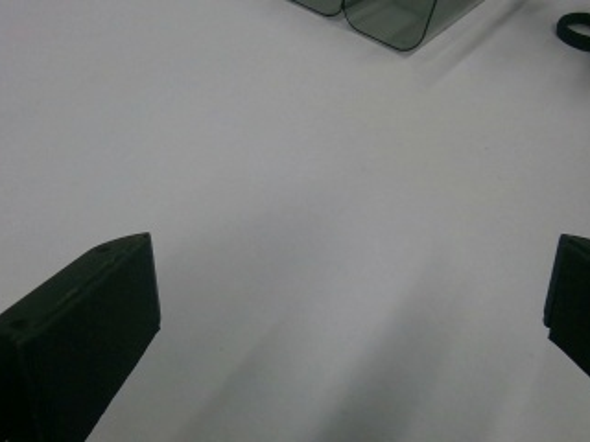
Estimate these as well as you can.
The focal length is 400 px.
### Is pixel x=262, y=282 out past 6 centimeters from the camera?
yes

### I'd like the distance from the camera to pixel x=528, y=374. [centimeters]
13.8 centimeters

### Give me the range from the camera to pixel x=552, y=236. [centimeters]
17.7 centimeters

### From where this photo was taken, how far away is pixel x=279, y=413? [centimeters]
12.6 centimeters

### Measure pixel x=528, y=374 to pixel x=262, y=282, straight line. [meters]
0.102 meters

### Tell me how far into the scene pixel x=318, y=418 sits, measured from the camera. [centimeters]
12.6 centimeters

